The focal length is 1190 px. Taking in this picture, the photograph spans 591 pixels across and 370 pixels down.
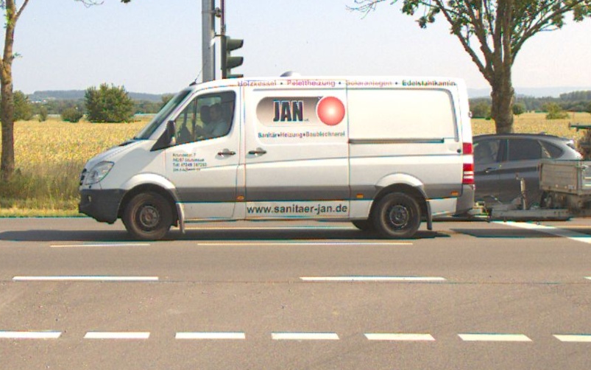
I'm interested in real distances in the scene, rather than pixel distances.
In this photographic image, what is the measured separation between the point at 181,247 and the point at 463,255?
365 cm

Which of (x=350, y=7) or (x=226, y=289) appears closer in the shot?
(x=226, y=289)

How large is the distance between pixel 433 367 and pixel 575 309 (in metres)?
3.05

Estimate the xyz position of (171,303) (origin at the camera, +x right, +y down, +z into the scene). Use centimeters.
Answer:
(-108, 98, 1037)

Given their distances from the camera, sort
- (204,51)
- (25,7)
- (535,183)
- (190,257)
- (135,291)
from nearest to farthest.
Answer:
(135,291) < (190,257) < (535,183) < (204,51) < (25,7)

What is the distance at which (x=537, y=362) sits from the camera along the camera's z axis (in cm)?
803

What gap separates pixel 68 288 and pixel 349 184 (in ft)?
22.2

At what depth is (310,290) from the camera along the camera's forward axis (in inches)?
449

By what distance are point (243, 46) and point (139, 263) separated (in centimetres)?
1142

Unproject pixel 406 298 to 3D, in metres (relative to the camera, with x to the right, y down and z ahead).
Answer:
(1.00, 0.97, 11.03)

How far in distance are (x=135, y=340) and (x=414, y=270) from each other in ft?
17.5

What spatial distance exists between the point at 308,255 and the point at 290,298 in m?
4.05

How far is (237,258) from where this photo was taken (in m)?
14.5

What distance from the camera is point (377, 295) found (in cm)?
1119

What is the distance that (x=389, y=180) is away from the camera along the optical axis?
1749cm

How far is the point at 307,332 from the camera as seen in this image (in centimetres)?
902

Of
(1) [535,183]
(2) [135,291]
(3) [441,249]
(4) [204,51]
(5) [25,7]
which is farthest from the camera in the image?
(5) [25,7]

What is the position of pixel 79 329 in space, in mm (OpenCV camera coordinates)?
(-1657, 1059, 9105)

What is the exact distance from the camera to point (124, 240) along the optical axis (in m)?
16.9

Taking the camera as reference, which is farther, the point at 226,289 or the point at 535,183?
the point at 535,183

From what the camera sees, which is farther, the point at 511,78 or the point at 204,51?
the point at 511,78

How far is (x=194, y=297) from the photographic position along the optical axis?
1087 centimetres

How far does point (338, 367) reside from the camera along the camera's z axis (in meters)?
7.68
